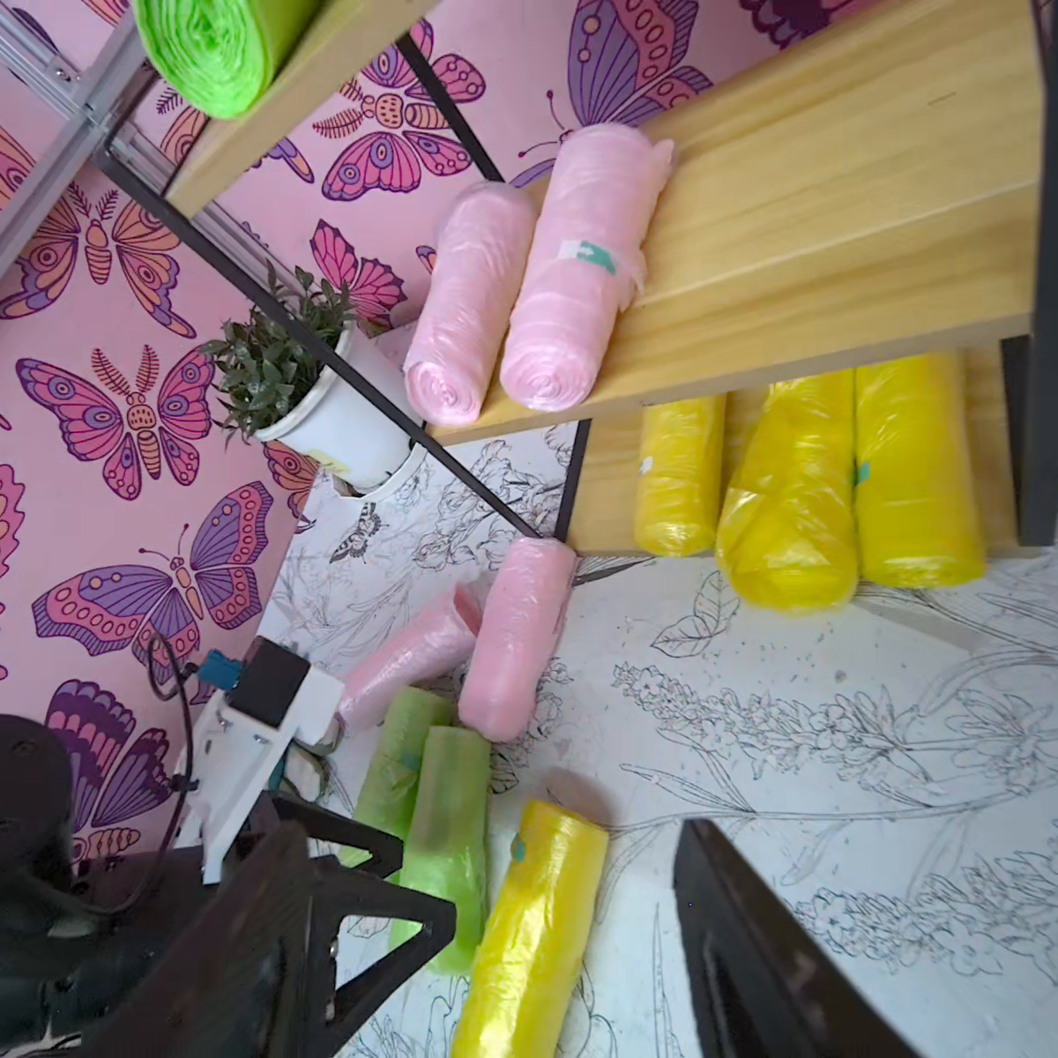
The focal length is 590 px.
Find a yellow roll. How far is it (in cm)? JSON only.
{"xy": [531, 953], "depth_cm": 32.4}
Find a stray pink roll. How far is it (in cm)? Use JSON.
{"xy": [489, 222], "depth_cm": 34.7}
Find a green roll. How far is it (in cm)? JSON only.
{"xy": [219, 46], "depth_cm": 19.6}
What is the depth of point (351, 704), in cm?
50.3
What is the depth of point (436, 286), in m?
0.33
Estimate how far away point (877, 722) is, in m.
0.31
